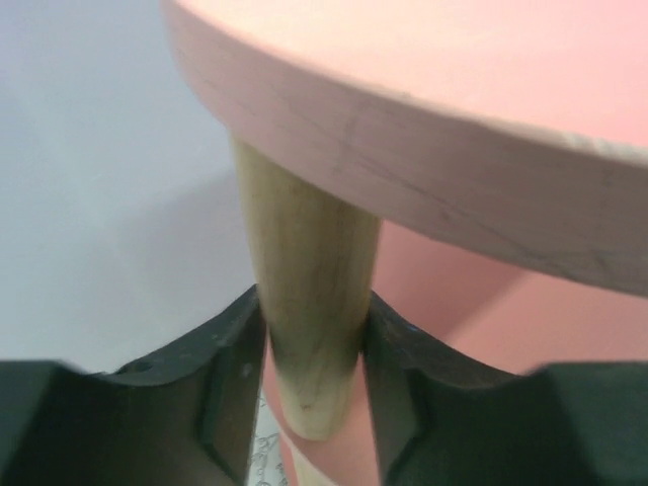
camera proximity the spot at <276, 361> vs the top tier @ <456, 133>: top tier @ <456, 133>
spatial distance the spot at <441, 329> to the top tier @ <456, 133> (cm): 19
camera-to-light wooden post @ <309, 305> distance (cm): 10
